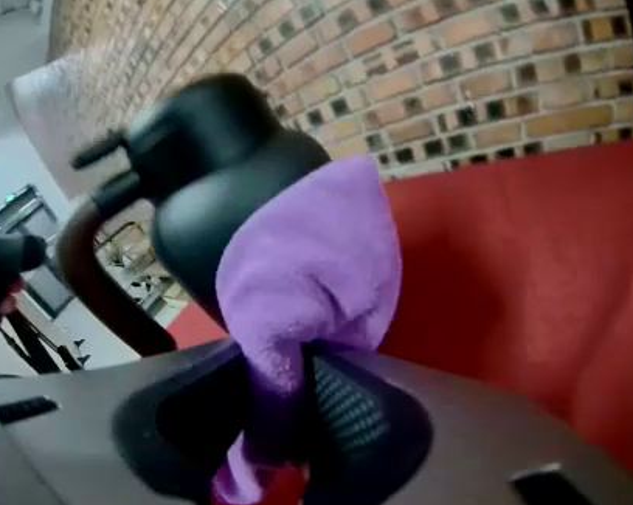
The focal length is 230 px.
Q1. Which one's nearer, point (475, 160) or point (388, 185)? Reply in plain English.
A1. From the camera's viewpoint, the closer of point (475, 160) and point (388, 185) is point (388, 185).

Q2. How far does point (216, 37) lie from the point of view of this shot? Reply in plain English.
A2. Looking through the camera, point (216, 37) is about 0.465 m away.

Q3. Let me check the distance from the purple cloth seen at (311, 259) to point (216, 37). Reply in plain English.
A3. distance from the purple cloth seen at (311, 259) to point (216, 37) is roughly 0.774 m

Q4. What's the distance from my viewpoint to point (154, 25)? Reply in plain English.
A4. From where the picture was taken, point (154, 25) is about 0.458 m away.

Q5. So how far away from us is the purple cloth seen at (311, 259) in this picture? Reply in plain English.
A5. As far as I can tell, the purple cloth seen at (311, 259) is 0.103 m from the camera.

